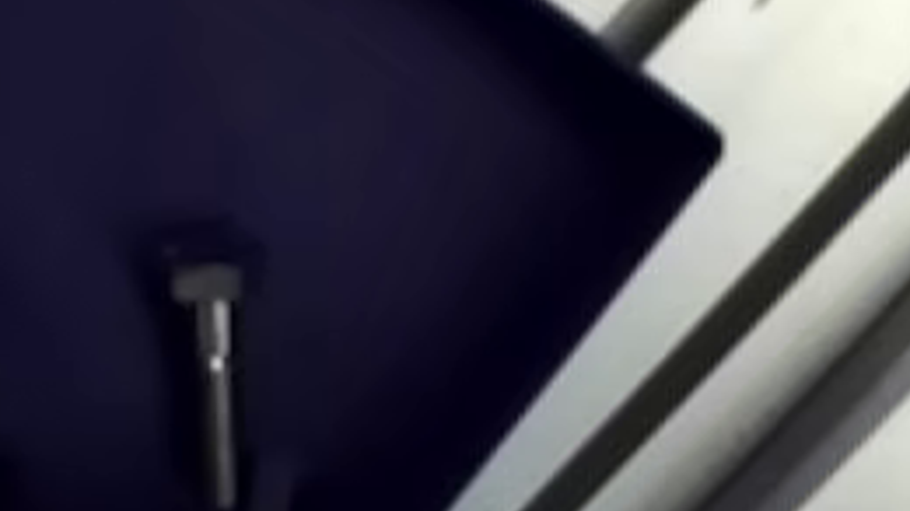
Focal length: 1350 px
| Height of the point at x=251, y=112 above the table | 0 cm |
